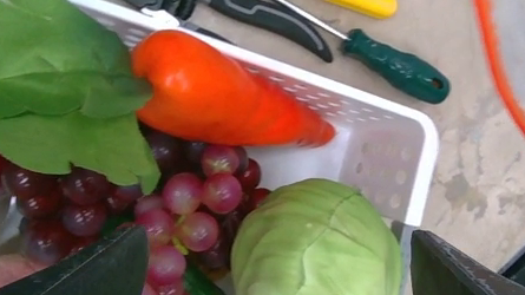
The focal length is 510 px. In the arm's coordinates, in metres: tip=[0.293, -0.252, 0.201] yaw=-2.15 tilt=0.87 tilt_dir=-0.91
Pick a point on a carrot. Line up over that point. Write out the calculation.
Carrot: at (217, 104)
Spot straight below the gripper: (211, 200)
Gap right in the image ≈ -0.001 m
Gap up in the image ≈ 0.044 m
Image right, in the arm's axes = (cos(yaw), sin(yaw)) = (cos(-2.15), sin(-2.15)) = (-0.547, -0.837)
Image up, in the arm's axes = (-sin(yaw), cos(yaw)) = (0.837, -0.547)
Move = gap right * image right + gap up * image up = -0.001 * (-0.547, -0.837) + 0.044 * (0.837, -0.547) = (0.037, -0.023) m
Goal = tip + move = (0.293, -0.252) + (0.037, -0.023) = (0.330, -0.275) m
Length of the move = sqrt(0.037^2 + (-0.023)^2) = 0.044 m
Lined up to begin with (within 0.02 m)? 0.044 >= 0.02, so no
